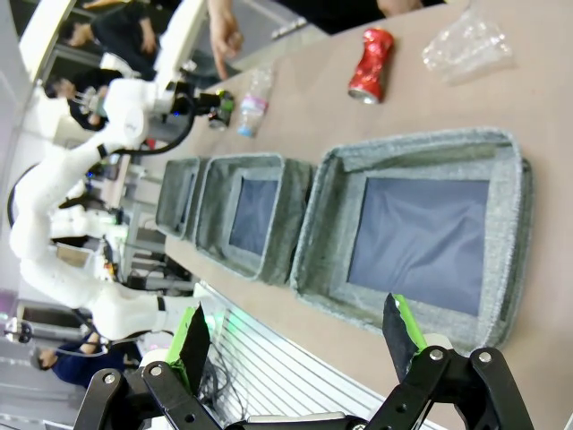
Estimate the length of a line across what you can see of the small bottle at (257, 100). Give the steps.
Physical size ≈ 5.7 cm
Edge pixels: (244, 96), (267, 104)
Size in pixels = √((267 - 244)² + (104 - 96)²) = 24 px
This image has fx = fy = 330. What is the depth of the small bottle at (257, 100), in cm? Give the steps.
Distance from the camera = focal length · physical size / size in pixels = 330 · 5.7 / 24 = 78.4 cm
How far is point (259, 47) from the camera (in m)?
2.81
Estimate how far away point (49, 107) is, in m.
4.54
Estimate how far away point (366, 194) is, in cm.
46.8
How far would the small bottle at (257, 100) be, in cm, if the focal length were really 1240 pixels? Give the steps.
Distance from the camera = focal length · physical size / size in pixels = 1240 · 5.7 / 24 = 294.5 cm
